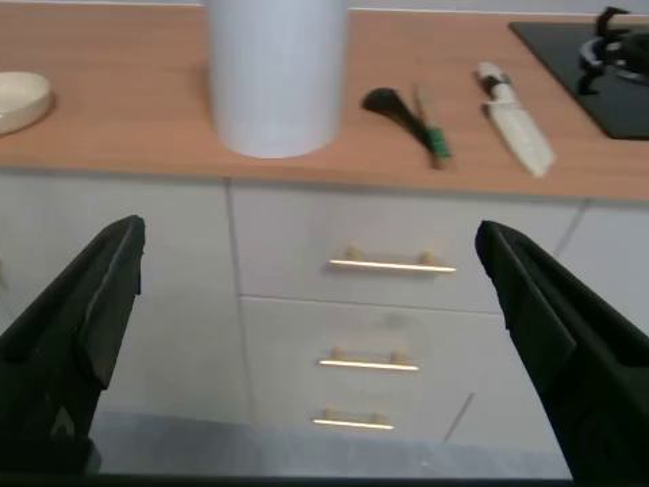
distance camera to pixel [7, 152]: 0.41 m
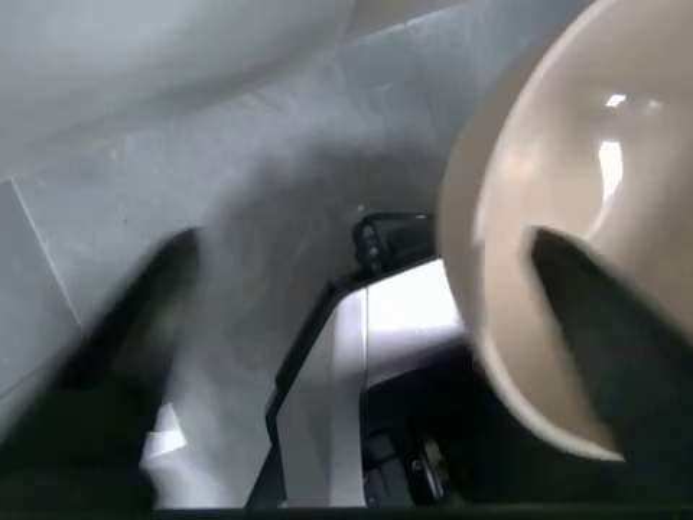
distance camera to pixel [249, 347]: 0.66 m
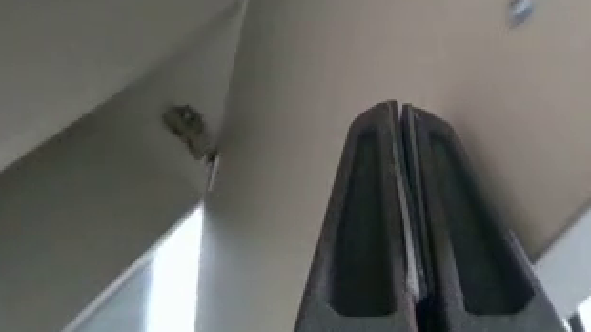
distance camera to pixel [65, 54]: 0.43 m
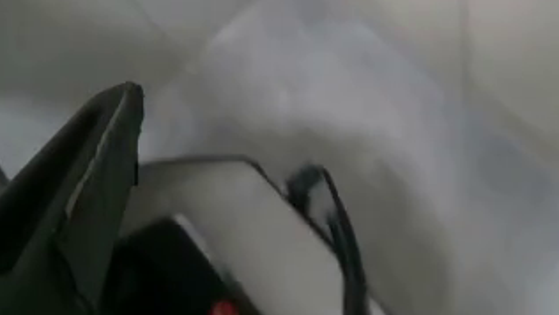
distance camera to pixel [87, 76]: 0.89 m
